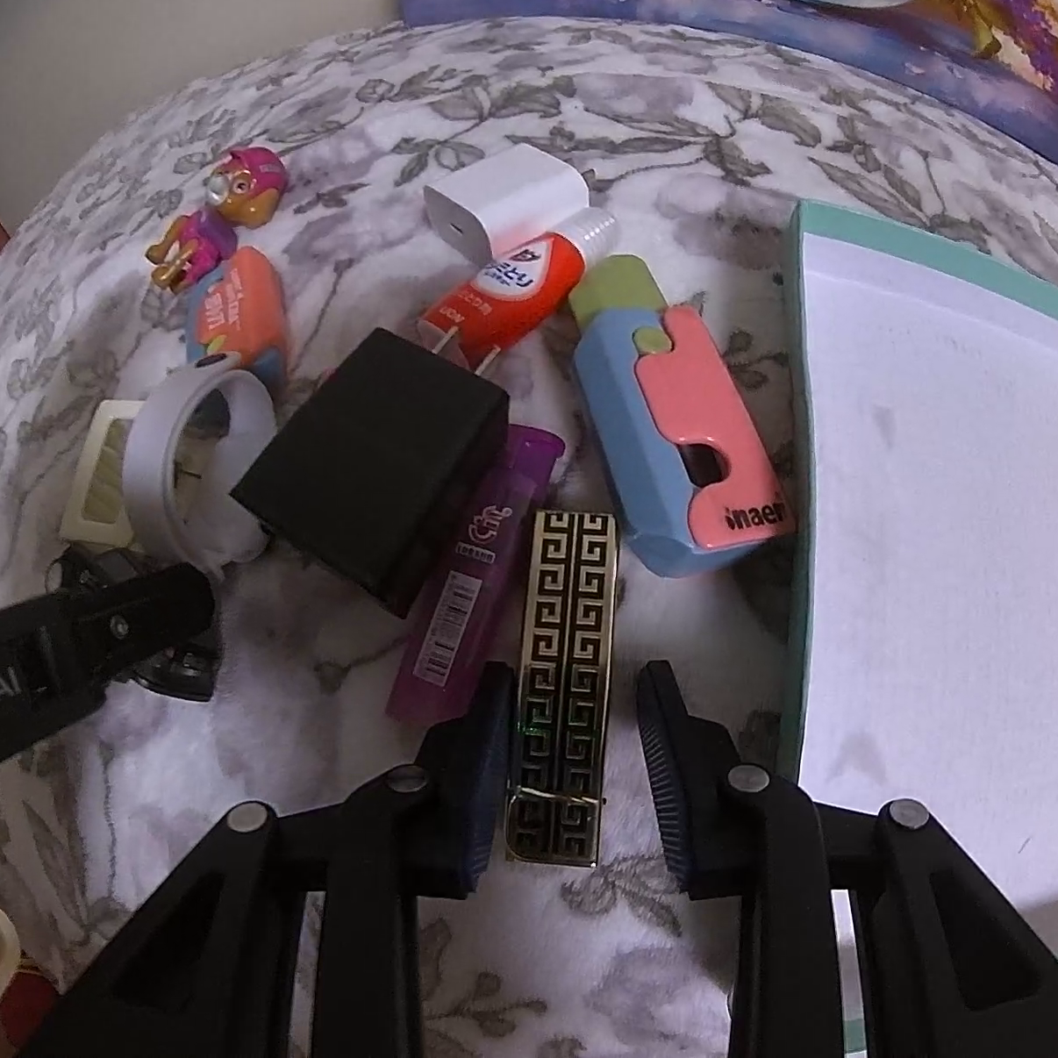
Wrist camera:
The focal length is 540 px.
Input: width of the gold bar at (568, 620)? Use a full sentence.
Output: The true width of the gold bar at (568, 620) is 19 mm.
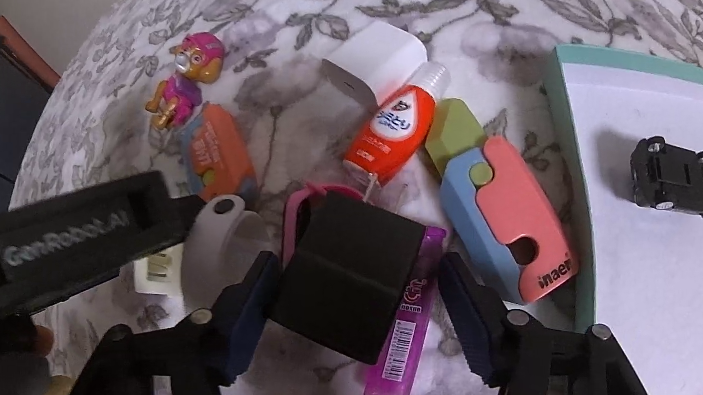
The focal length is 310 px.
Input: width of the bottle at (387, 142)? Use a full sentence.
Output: The true width of the bottle at (387, 142) is 26 mm.
